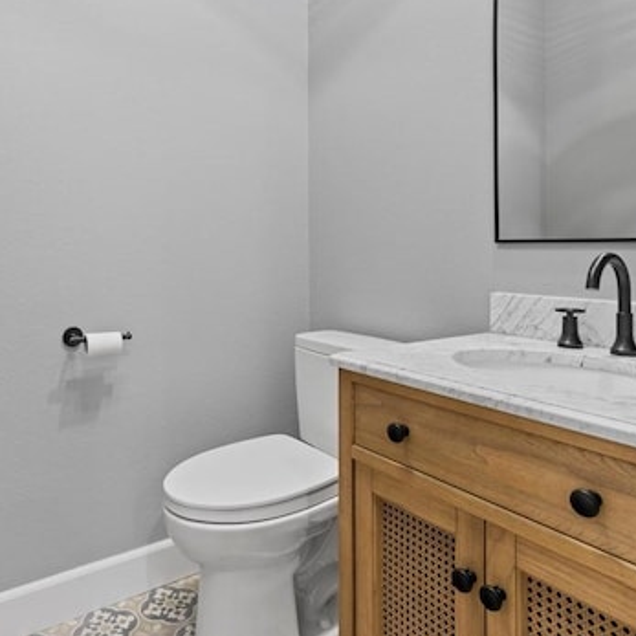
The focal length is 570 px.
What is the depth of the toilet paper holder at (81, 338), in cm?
167.1
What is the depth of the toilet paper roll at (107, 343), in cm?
165.0
